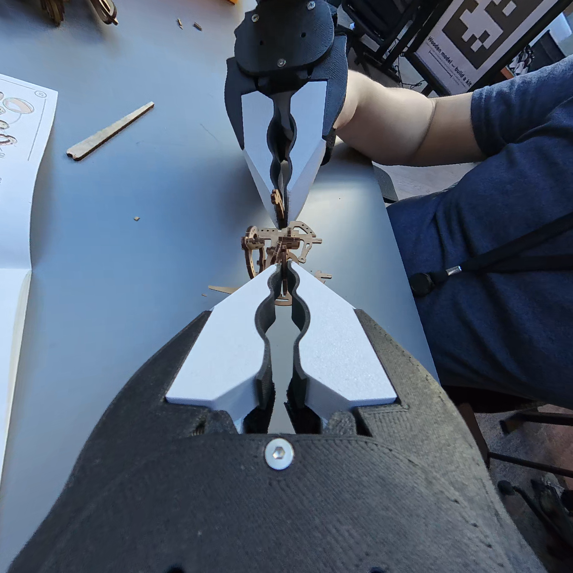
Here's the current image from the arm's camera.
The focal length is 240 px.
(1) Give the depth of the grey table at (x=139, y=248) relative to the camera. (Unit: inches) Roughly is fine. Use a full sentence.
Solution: The camera is separated from the grey table at (x=139, y=248) by 7in.
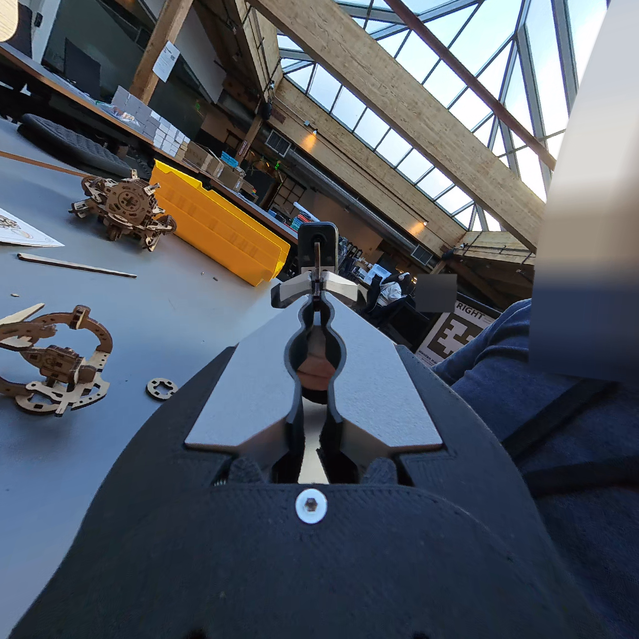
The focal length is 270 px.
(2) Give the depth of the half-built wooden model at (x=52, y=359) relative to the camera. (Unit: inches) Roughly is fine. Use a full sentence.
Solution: The camera is separated from the half-built wooden model at (x=52, y=359) by 6in.
